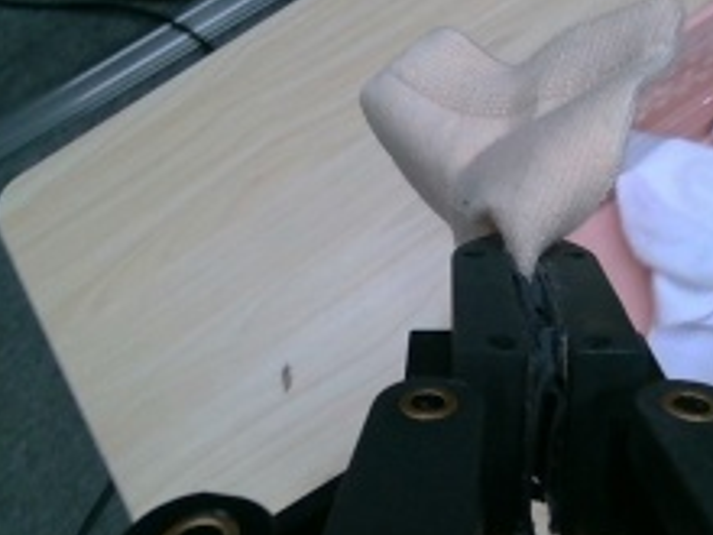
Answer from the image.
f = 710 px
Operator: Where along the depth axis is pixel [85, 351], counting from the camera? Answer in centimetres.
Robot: 44.7 centimetres.
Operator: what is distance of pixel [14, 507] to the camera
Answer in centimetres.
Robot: 110.6 centimetres.
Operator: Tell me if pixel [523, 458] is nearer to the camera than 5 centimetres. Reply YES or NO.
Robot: NO.
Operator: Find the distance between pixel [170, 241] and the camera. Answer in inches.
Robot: 17.9 inches.
